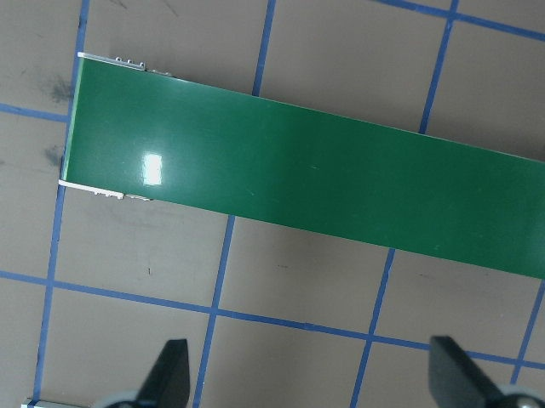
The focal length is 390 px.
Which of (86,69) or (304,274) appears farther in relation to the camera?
(304,274)

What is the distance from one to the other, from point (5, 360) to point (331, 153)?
0.568 meters

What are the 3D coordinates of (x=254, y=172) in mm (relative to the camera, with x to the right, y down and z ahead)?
(-29, -36, 489)

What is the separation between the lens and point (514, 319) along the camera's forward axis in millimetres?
605

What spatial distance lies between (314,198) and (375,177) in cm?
8.0

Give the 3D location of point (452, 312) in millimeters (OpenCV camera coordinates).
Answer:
(267, 169, 599)

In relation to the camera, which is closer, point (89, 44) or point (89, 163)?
point (89, 163)

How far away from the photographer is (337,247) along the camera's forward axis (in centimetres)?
57.9

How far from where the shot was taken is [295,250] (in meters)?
0.577

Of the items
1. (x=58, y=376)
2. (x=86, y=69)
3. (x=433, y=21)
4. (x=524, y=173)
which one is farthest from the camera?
(x=58, y=376)

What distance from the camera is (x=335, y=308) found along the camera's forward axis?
0.591 metres

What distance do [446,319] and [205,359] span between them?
37.2 cm

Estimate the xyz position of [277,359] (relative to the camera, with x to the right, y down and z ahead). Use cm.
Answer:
(0.0, 24.2, 59.9)

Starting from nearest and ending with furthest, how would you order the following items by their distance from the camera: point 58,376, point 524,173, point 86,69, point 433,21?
point 86,69
point 524,173
point 433,21
point 58,376

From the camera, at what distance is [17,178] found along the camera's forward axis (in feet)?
1.798

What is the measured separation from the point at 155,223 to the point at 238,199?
14.9cm

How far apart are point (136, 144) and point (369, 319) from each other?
1.356 feet

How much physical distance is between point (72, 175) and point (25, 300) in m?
0.231

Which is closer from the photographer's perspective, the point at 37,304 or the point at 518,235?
the point at 518,235

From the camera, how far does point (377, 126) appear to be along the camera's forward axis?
0.485 meters

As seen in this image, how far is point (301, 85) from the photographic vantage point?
546 mm

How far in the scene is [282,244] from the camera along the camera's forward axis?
575 millimetres

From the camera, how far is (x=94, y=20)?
52.4 centimetres
